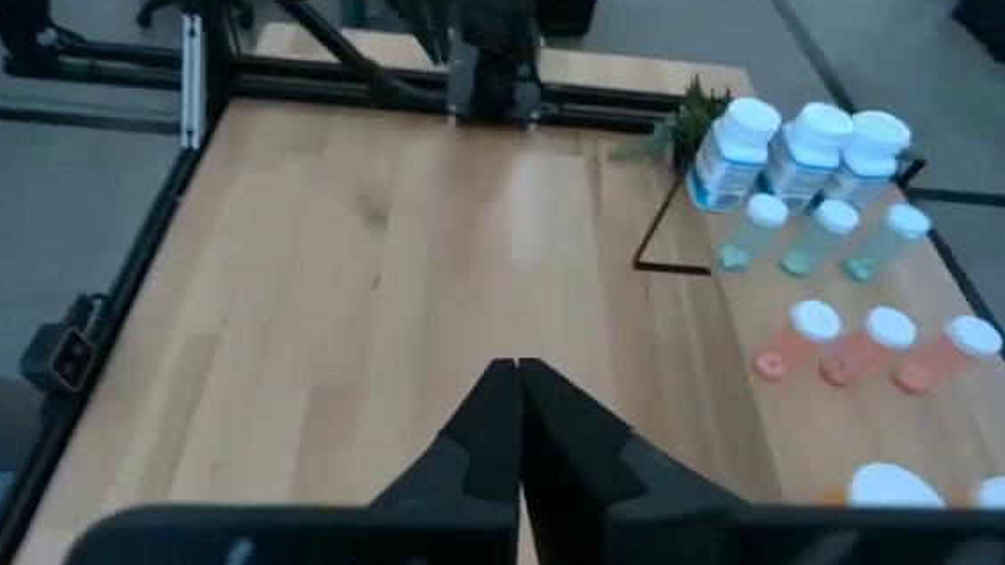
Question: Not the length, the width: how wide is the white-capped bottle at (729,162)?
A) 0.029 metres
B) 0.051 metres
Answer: B

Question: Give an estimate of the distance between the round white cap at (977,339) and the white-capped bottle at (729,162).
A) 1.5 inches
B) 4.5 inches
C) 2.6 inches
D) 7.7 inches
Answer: D

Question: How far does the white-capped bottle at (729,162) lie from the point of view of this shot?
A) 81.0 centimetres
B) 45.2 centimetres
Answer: B

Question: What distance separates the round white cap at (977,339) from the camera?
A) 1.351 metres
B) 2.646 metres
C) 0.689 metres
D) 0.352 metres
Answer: D

